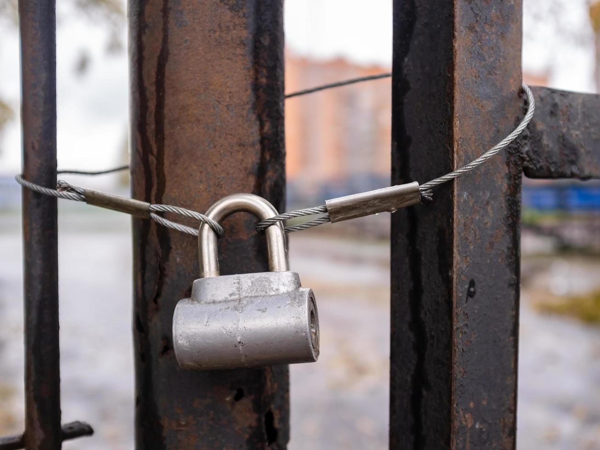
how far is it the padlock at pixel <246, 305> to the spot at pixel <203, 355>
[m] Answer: That's roughly 0.036 metres.
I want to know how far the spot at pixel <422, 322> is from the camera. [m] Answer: It's about 0.509 metres away.
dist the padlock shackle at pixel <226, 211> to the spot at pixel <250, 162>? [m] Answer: 0.037 metres or so.
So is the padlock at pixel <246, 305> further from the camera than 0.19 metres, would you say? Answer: yep
